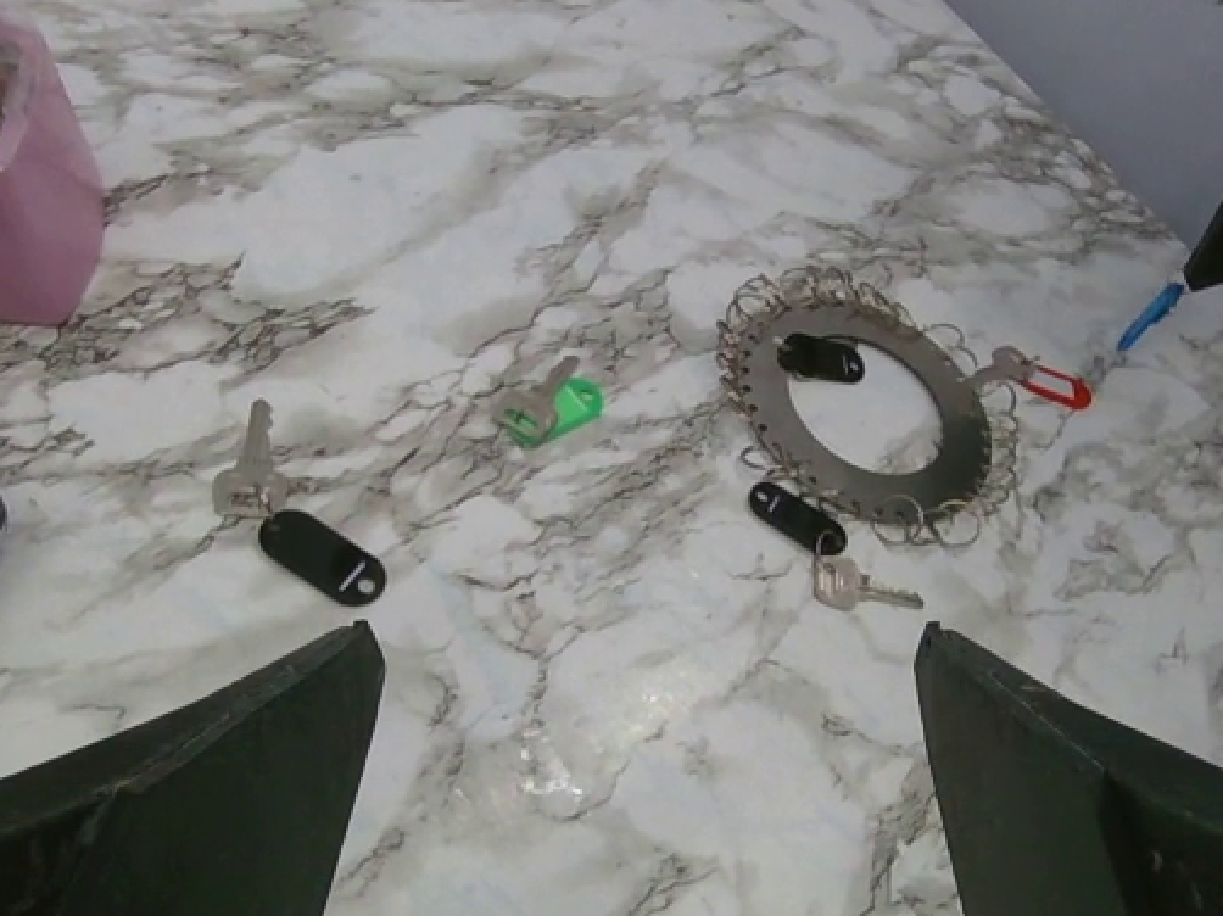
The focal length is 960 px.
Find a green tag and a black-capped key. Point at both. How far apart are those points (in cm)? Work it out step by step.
Green tag: at (578, 400), depth ~ 42.0 cm
Black-capped key: at (802, 522), depth ~ 42.2 cm
Gap in the image plane ~ 11.2 cm
Depth gap = 42.2 - 42.0 = 0.2 cm
Straight-line distance = sqrt(gap in the image plane**2 + depth gap**2) = sqrt(11.2**2 + 0.2**2) = 11.2 cm
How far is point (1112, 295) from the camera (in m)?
0.606
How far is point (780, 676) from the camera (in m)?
0.384
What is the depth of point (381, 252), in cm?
42.9
